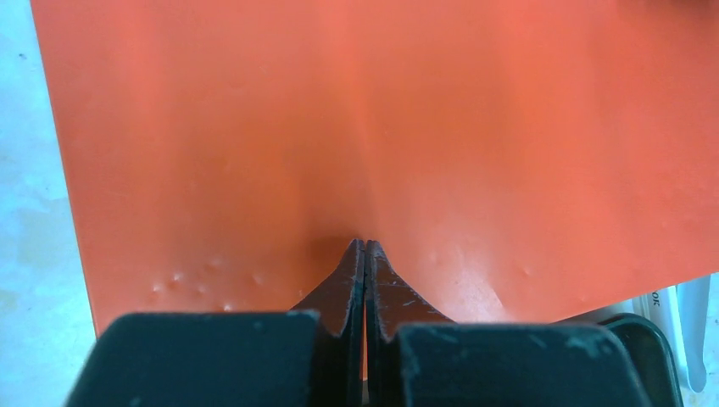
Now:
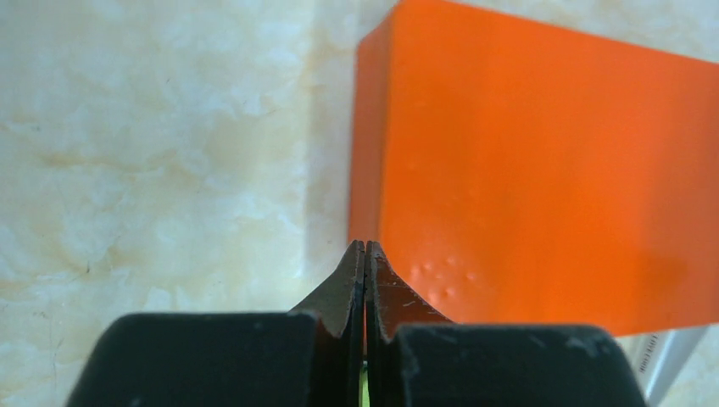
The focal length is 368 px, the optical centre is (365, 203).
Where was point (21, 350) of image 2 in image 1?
on the gripper
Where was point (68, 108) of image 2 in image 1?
out of view
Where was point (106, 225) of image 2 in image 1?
out of view
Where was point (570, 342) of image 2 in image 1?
on the gripper
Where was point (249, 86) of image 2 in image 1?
[45, 168]
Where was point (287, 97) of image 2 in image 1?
hidden
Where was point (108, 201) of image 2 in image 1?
out of view
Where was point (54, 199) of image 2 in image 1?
out of view
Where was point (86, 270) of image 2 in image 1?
out of view
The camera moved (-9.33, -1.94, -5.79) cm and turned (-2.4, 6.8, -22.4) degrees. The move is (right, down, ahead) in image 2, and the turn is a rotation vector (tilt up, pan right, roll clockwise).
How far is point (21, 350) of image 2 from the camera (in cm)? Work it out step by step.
Match in image 1: it moves with the camera, so can't triangulate
Depth: about 3.2 cm
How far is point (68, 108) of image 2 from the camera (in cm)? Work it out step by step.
Match in image 1: out of view, so can't triangulate
Depth: about 19.0 cm
